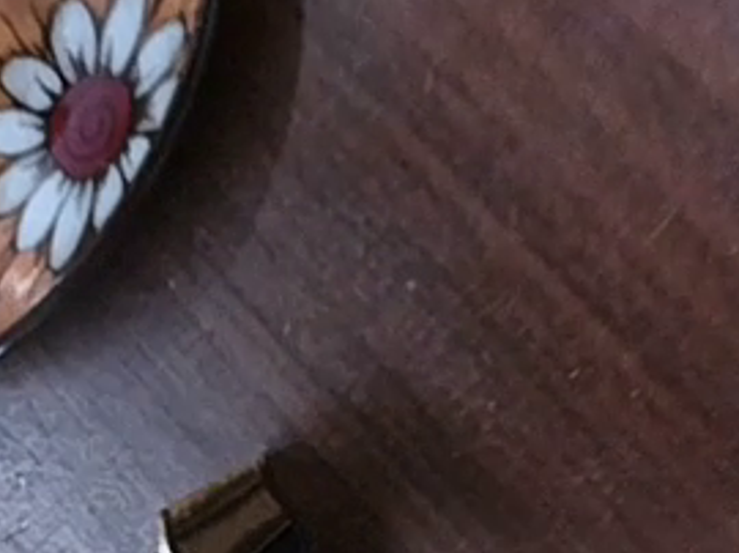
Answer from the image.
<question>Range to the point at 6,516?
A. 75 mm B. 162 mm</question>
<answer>B</answer>
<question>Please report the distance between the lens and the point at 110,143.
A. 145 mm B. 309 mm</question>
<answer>A</answer>
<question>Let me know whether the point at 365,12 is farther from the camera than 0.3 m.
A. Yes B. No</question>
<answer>B</answer>
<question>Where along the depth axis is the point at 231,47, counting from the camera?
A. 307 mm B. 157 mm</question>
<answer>B</answer>
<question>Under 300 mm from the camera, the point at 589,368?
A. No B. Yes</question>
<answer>B</answer>
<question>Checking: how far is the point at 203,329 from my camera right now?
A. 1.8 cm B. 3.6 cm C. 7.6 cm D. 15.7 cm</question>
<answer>D</answer>
